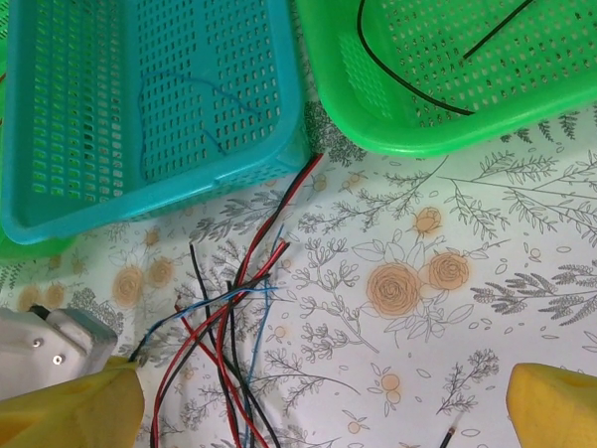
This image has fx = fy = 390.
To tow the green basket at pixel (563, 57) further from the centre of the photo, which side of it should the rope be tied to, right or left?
right
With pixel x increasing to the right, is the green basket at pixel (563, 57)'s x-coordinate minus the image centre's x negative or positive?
positive
